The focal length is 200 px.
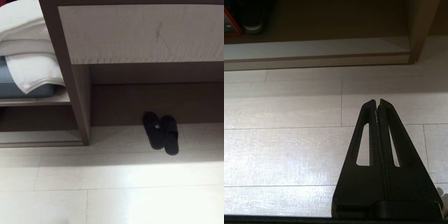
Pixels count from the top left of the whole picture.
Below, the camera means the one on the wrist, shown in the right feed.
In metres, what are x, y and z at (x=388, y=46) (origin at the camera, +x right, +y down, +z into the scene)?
(0.192, -0.240, 0.725)

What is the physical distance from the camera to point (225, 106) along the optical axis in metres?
0.824

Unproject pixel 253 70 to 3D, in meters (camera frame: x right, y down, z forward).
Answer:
(-0.328, -0.169, 0.862)

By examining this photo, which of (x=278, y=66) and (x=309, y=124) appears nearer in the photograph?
(x=309, y=124)

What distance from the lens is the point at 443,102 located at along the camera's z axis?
2.278 ft

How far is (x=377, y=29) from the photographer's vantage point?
0.762 meters

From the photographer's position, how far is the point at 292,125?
0.752 m

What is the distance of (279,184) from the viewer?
67.9 centimetres

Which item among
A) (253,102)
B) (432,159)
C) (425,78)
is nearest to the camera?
(432,159)

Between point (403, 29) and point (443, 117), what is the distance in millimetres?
360

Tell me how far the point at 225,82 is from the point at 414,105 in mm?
739

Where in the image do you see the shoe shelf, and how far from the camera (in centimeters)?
[284,58], 78.0 centimeters

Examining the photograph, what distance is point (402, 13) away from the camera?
77.5 cm

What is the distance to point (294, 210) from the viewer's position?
0.642 meters

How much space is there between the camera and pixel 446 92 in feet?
2.313

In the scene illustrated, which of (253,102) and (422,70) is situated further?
(253,102)

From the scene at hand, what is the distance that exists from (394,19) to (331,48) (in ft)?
0.895

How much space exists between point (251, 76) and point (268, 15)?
24.7 cm
